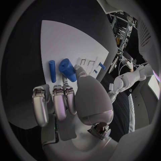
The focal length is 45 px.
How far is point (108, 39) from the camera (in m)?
0.19
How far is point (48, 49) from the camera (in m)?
0.07
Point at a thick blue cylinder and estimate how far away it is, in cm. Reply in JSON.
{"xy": [68, 69], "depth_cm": 10.8}
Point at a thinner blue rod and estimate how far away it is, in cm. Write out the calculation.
Position in the image: (52, 70)
Opposite edges: (51, 60), (53, 82)
Span in the image = √((53 - 51)² + (82 - 60)²) = 22 px
True span ≈ 5.0 cm
Distance from the camera = focal length · true span / span in the image = 45 · 5.0 / 22 = 10.2 cm
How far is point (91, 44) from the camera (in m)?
0.14
